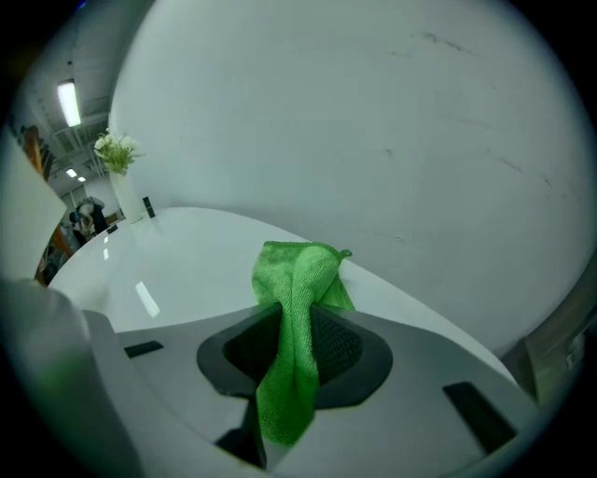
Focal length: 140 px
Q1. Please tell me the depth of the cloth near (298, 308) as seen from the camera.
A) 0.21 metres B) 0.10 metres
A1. B

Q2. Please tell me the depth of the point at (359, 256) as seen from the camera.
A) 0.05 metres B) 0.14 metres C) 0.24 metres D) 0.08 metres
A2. C

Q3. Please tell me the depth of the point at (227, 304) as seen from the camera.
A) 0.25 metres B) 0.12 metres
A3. B

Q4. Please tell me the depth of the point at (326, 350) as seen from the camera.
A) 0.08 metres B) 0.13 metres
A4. A

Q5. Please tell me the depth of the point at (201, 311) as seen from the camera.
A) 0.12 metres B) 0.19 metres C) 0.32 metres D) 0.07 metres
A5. A

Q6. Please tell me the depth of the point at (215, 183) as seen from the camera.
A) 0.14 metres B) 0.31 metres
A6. B

